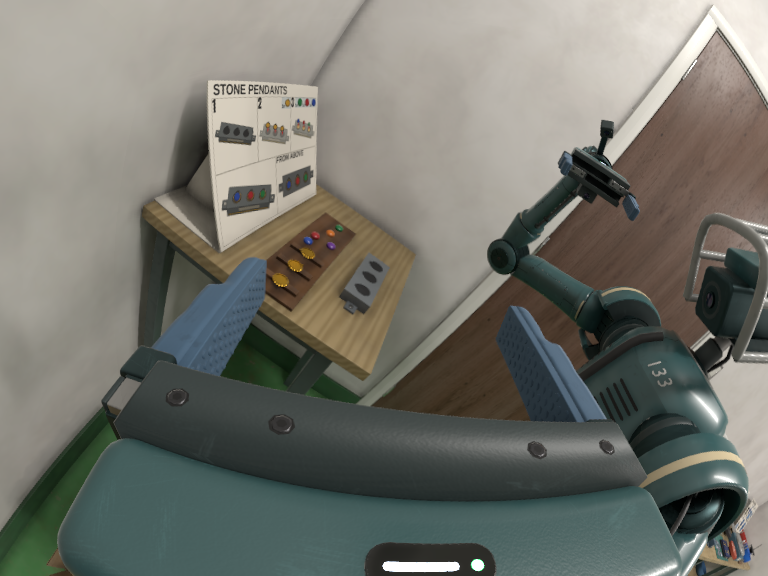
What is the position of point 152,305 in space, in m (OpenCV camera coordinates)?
(-0.554, 0.042, 0.695)

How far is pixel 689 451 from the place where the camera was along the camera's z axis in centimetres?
22.0

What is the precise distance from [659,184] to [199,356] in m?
1.115

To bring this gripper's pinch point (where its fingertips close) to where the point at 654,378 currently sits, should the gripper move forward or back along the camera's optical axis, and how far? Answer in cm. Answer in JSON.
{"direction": "forward", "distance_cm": 18.9}

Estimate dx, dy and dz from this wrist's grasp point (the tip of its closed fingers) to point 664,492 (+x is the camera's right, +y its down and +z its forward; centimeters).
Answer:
(26.6, 18.9, 5.6)

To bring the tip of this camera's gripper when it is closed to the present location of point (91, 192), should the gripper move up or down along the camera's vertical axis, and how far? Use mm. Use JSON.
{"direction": "up", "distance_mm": 153}

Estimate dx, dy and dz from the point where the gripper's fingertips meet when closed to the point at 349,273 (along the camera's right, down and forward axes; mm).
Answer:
(-78, -39, 609)

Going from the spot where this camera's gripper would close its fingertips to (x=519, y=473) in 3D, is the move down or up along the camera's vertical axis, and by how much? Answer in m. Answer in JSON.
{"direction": "down", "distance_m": 0.028}

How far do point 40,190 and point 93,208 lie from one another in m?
0.129

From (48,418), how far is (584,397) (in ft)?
3.194

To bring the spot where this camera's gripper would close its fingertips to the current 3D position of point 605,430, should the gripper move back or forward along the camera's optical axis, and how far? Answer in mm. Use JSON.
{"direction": "back", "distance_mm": 85}

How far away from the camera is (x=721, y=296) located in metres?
0.300

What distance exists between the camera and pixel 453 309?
110.0 cm

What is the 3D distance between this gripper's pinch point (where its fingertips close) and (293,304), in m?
0.462

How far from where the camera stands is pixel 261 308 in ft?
1.880

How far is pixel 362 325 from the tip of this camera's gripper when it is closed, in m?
0.518

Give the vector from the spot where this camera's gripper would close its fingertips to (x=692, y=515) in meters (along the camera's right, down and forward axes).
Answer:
(0.301, 0.217, 0.033)

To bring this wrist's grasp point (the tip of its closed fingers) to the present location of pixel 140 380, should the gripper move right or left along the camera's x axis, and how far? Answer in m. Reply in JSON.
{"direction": "left", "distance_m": 0.059}

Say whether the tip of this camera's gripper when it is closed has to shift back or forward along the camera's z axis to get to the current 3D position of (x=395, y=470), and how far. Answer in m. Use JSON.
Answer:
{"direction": "back", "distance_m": 0.101}

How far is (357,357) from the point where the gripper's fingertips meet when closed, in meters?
0.461
